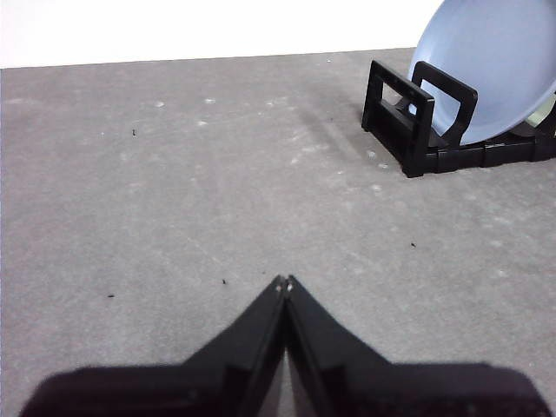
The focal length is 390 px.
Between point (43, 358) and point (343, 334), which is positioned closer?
point (343, 334)

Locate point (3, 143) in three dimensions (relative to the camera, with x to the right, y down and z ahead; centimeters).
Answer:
(-29.5, -6.9, 41.5)

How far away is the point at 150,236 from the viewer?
0.303 metres

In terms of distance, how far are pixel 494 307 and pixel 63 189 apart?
0.351m

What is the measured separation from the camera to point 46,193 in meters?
0.345

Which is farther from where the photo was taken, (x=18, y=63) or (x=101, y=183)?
(x=18, y=63)

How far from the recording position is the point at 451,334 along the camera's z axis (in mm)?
237

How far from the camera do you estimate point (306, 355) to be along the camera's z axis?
3.33 inches

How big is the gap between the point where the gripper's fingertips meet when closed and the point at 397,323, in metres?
0.137

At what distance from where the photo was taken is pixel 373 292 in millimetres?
263

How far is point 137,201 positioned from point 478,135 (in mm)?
317

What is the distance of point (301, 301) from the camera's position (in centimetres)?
10.9

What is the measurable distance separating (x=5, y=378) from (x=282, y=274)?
167 mm

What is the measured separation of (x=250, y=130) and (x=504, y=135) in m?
0.268

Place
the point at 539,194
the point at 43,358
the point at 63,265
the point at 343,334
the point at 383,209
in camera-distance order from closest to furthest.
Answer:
the point at 343,334, the point at 43,358, the point at 63,265, the point at 383,209, the point at 539,194

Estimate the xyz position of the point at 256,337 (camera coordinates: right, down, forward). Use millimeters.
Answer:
(-6, 29, 89)

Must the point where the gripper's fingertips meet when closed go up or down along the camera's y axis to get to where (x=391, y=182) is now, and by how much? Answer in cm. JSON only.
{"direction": "up", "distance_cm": 5.2}

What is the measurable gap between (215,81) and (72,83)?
0.200 m

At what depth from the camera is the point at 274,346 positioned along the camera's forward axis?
102 millimetres

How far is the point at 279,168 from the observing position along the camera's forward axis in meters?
0.389

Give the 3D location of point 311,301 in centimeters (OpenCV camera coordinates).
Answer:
(0.7, 2.5, 10.7)

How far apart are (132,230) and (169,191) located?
0.058 m

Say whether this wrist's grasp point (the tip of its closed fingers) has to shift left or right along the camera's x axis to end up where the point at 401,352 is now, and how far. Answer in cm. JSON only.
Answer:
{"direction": "right", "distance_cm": 6.7}

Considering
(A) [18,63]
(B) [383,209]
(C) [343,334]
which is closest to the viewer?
(C) [343,334]

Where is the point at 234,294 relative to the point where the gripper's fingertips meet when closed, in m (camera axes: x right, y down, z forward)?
(-0.032, 0.029, 0.127)

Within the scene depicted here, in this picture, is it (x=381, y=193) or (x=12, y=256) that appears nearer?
(x=12, y=256)

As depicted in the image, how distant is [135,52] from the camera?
65.5 centimetres
